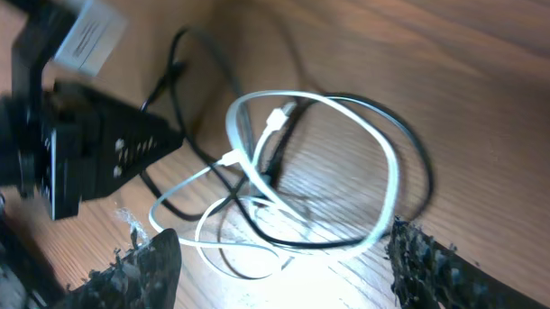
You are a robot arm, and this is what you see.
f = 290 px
| the surface at (433, 180) camera depth (mm) | 185 |
| real distance the surface at (235, 47) to the surface at (148, 213) (mm) | 179 |
| range to the surface at (148, 213) (mm) | 288 |
